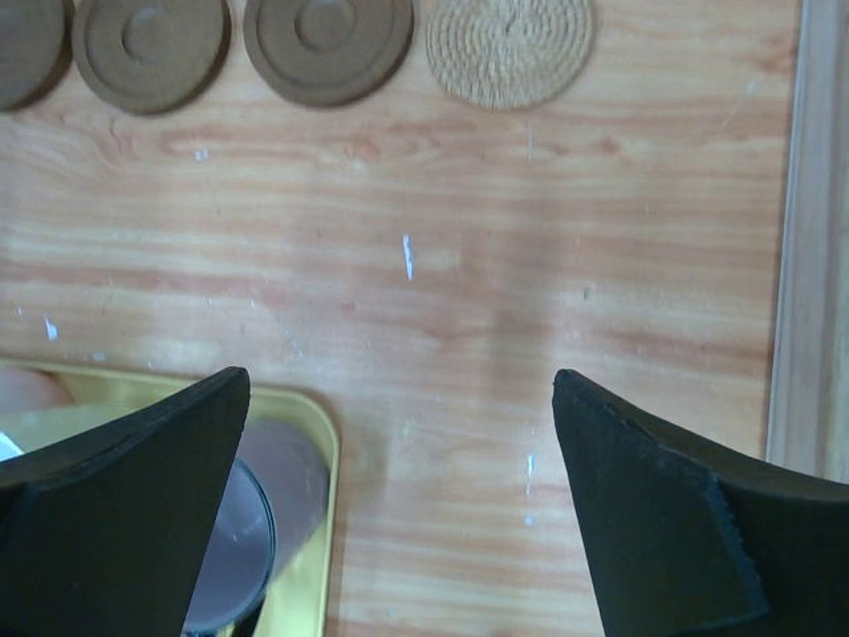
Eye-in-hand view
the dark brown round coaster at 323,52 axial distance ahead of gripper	251 mm
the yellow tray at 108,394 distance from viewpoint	340 mm
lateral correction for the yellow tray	left: 201 mm
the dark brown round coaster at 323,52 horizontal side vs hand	left
